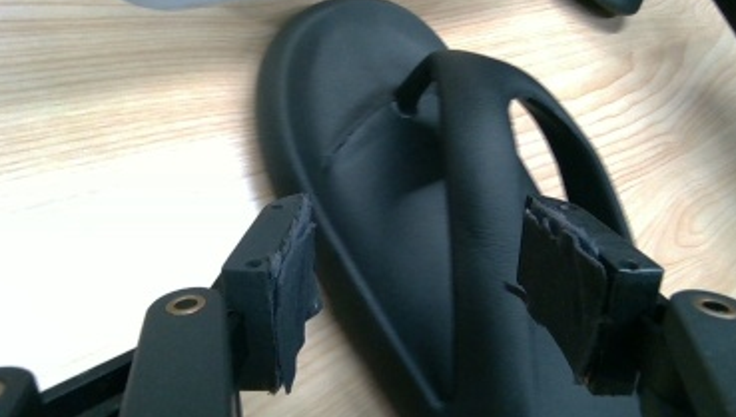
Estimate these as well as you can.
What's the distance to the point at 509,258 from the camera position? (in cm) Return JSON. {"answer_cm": 13.5}
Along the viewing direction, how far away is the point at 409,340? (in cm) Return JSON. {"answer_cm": 14.2}
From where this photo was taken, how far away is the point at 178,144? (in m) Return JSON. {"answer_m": 0.162}
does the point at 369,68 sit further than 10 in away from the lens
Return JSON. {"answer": false}
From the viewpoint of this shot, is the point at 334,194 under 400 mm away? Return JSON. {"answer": true}
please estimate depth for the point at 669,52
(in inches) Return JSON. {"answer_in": 13.9}
